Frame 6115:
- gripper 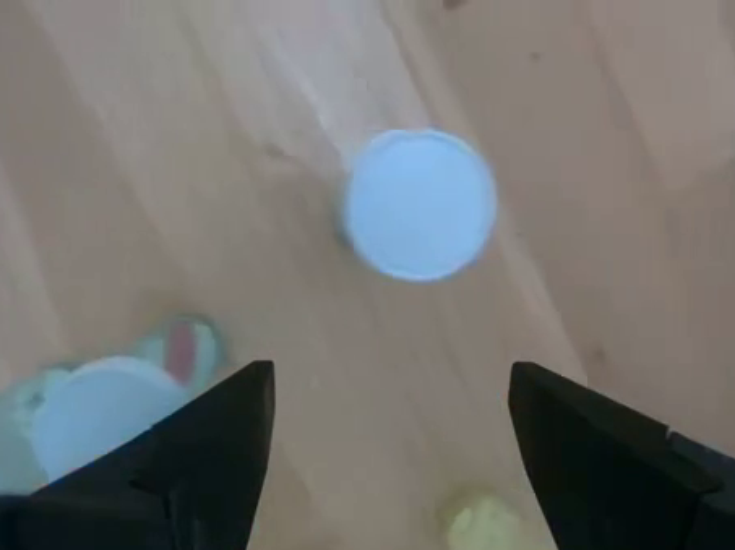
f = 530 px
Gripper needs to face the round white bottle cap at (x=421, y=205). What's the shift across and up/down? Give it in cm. 0.1 cm to the right, then 3.8 cm up
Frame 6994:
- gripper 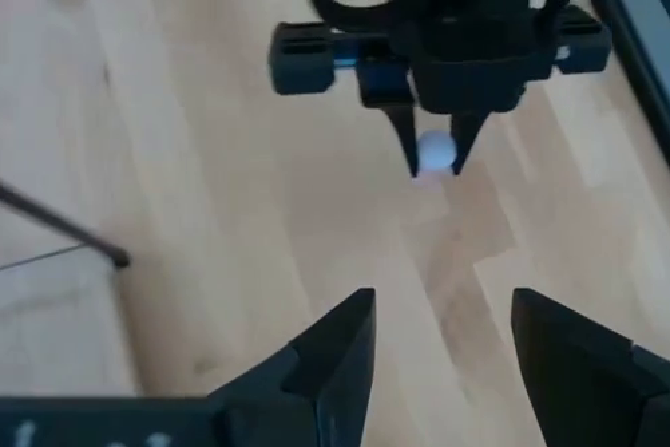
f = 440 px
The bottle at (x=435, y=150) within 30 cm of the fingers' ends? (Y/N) Y
